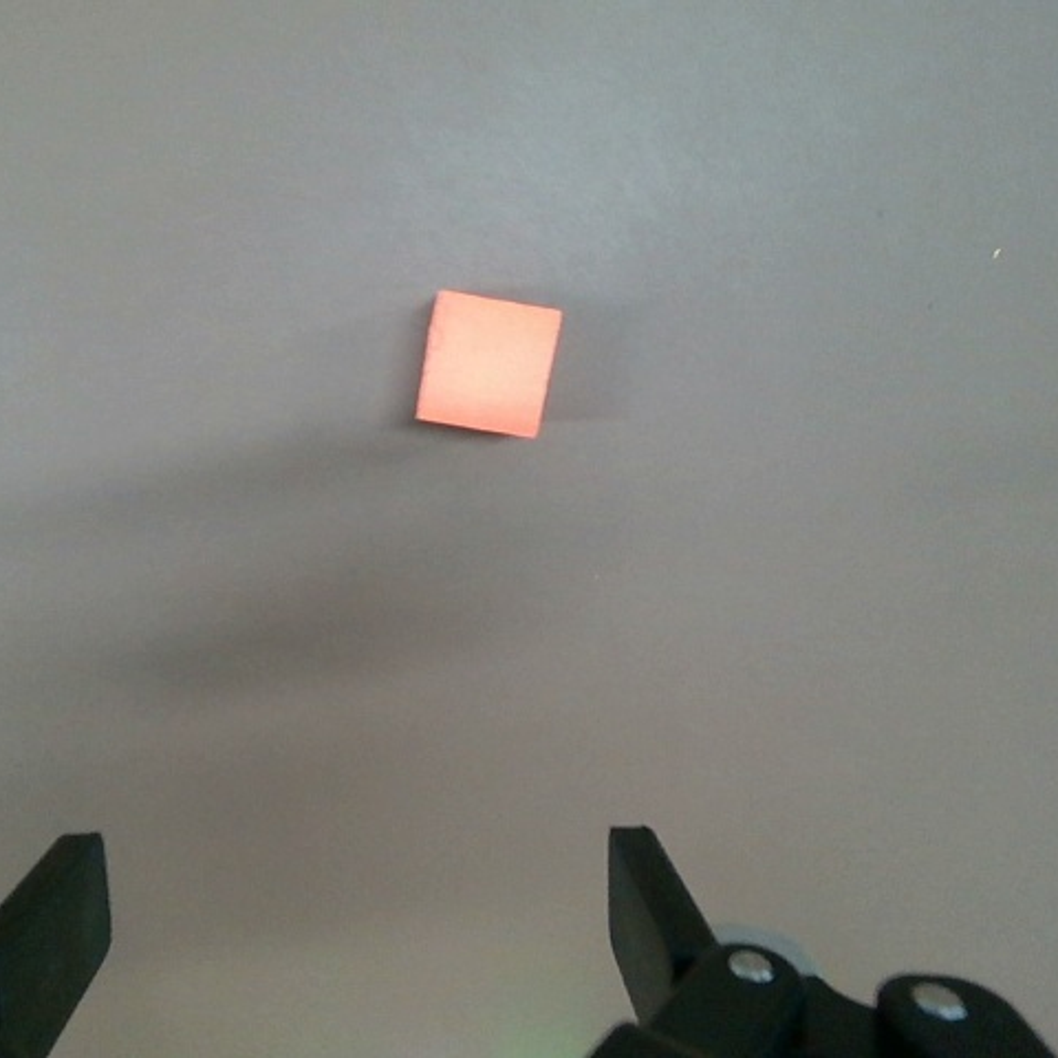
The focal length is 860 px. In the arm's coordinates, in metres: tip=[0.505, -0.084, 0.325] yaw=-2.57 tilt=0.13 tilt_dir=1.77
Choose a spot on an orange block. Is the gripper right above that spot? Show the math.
Orange block: at (490, 364)
Where the gripper would land: (418, 500)
Gap right in the picture ≈ 0.038 m
Gap up in the picture ≈ 0.078 m
Picture right, in the arm's axes = (cos(yaw), sin(yaw)) = (cos(-2.57), sin(-2.57)) = (-0.841, -0.541)
Picture up, in the arm's axes = (-sin(yaw), cos(yaw)) = (0.541, -0.841)
Move = gap right * picture right + gap up * picture up = 0.038 * (-0.841, -0.541) + 0.078 * (0.541, -0.841) = (0.010, -0.086) m
Goal = tip + move = (0.505, -0.084) + (0.010, -0.086) = (0.515, -0.170) m
Distance to move = sqrt(0.010^2 + (-0.086)^2) = 0.087 m
Lined up (within 0.02 m)? 0.087 >= 0.02, so no
